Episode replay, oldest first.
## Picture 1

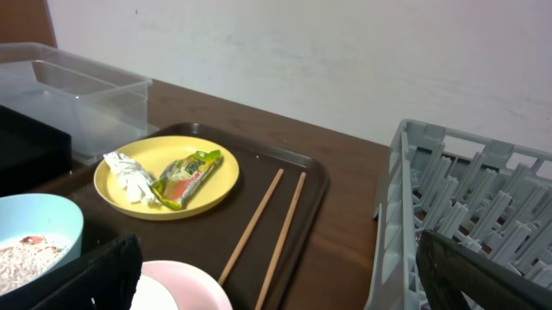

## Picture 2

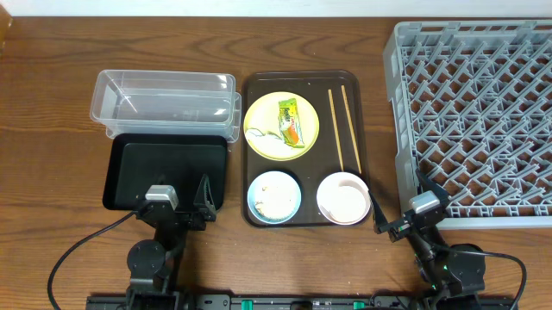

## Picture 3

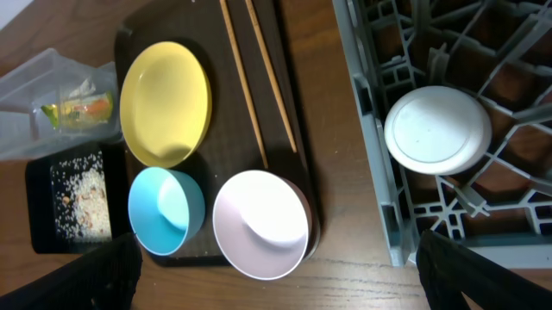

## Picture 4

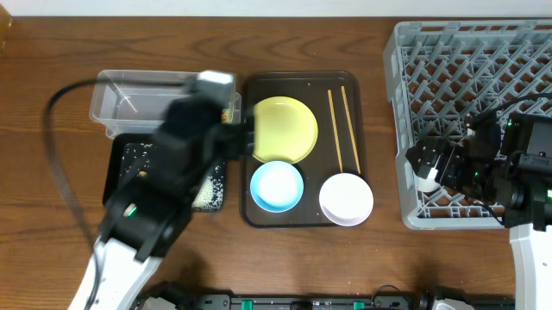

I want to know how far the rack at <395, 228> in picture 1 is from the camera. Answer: About 255 mm
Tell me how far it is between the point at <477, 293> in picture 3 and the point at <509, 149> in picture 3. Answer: About 231 mm
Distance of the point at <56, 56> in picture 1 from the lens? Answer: About 529 mm
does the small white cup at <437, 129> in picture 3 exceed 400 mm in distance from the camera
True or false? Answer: False
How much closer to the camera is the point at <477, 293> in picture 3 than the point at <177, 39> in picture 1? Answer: 617 mm
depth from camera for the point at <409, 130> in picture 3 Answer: About 192 mm
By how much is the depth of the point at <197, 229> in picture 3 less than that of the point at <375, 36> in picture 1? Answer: 132 mm
